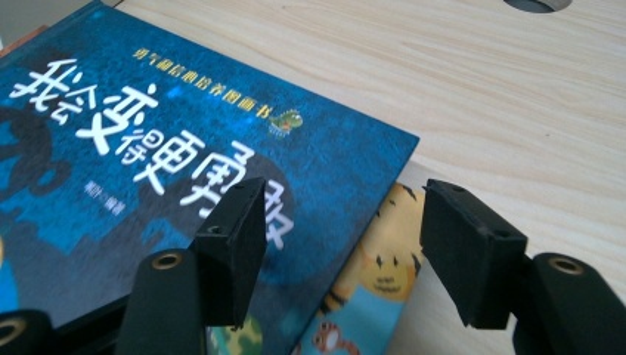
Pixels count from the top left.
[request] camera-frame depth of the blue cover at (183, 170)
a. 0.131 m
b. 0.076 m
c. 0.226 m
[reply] a
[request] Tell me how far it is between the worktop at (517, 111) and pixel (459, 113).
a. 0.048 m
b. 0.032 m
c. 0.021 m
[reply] b
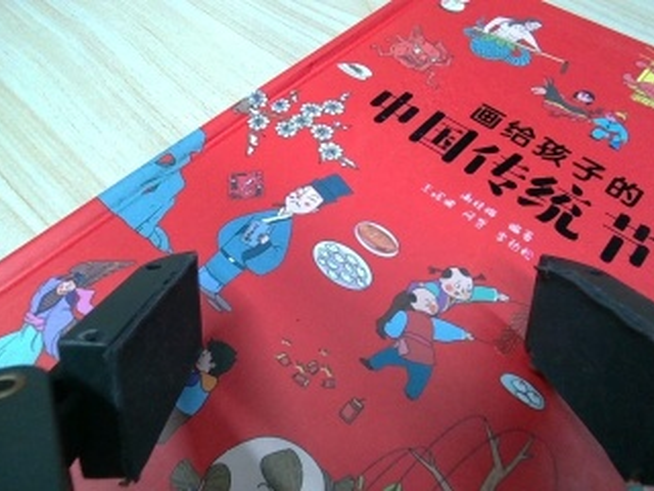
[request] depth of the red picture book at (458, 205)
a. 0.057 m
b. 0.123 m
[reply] b
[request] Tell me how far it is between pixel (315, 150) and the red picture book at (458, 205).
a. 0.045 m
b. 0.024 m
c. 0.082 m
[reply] a
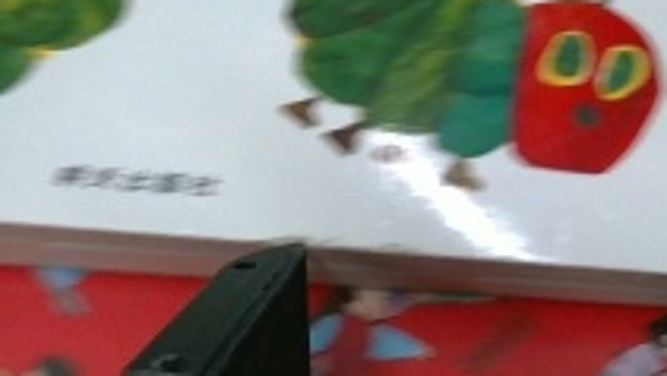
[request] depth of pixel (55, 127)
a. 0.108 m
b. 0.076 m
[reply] a
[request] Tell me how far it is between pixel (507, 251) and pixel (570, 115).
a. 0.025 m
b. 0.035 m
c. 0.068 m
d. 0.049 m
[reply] a
